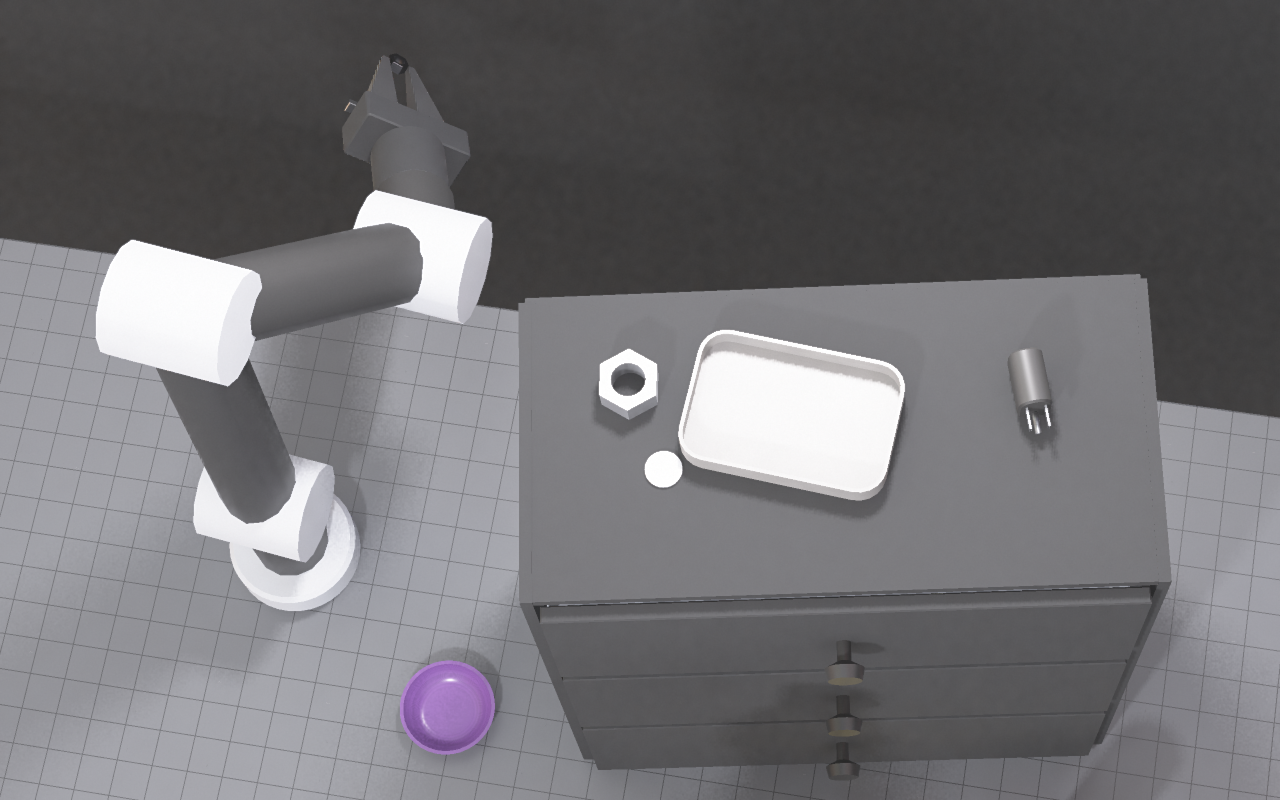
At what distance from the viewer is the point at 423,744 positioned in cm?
232.8

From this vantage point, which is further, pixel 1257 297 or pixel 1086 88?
pixel 1257 297

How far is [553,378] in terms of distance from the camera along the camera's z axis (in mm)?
1904

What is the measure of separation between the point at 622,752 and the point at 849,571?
18.46 inches

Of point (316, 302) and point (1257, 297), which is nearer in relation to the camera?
point (316, 302)

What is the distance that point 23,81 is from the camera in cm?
279.4

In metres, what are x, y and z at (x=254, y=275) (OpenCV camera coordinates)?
(-0.269, -0.087, 1.933)

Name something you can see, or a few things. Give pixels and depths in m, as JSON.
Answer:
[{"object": "tray", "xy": [792, 414], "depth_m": 1.881}, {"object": "bowl", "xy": [447, 707], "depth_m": 2.351}]

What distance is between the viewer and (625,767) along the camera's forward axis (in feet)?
7.577

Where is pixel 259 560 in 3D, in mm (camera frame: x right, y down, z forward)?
(-326, 138, 2372)

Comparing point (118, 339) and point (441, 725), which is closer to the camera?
point (118, 339)

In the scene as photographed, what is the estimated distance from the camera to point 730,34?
7.926 ft

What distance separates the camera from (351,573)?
2.387m

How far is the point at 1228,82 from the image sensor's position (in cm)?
233.8

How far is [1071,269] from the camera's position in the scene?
9.127 ft

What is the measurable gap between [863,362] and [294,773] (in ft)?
2.398

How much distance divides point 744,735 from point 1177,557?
427 millimetres

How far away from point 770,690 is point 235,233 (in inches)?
49.27
